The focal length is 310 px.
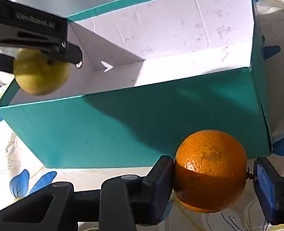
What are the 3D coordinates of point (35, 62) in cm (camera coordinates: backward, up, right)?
(-28.9, 4.8, -10.5)

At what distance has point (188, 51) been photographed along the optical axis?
46.0 centimetres

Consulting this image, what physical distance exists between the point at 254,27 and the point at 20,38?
201mm

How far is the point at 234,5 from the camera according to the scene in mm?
386

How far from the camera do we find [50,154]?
0.377 metres

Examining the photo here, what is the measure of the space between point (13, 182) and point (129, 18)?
28.7 cm

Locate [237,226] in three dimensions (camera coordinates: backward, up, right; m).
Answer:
(-0.248, -0.096, 0.078)

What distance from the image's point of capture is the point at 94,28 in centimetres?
47.5

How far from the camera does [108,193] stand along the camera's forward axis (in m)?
0.090

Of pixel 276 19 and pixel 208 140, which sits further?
pixel 276 19

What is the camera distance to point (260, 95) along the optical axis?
23.9 cm

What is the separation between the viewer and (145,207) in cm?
9.7

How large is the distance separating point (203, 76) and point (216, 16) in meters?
0.216

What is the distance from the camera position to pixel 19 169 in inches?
16.93

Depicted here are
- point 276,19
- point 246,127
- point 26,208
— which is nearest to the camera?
point 26,208

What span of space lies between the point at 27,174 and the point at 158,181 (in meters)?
0.355

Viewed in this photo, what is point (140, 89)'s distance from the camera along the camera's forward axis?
25.1 centimetres

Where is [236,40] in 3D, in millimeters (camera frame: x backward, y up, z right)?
(-423, 107, 133)

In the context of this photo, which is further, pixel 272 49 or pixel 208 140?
pixel 272 49

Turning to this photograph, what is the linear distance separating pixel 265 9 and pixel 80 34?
308 mm

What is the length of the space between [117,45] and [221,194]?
397 millimetres

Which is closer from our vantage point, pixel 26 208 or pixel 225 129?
pixel 26 208

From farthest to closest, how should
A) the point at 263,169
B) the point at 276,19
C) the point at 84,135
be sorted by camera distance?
the point at 276,19
the point at 84,135
the point at 263,169
